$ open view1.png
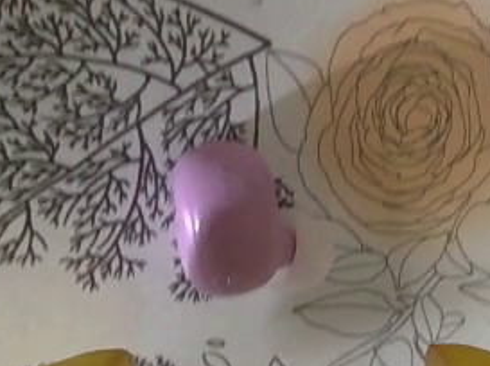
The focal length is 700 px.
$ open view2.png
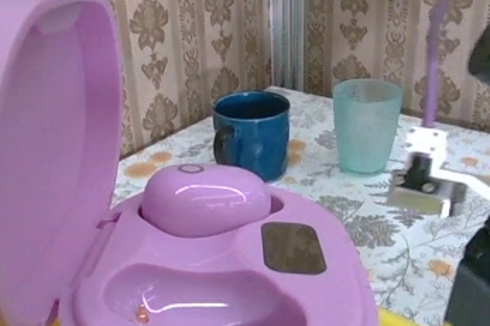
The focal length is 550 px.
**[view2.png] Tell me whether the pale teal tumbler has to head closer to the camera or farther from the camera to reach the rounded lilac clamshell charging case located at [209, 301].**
closer

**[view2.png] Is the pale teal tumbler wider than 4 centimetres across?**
Yes.

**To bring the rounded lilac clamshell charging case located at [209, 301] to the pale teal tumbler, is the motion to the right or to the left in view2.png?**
right

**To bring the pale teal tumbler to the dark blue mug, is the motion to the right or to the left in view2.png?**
left

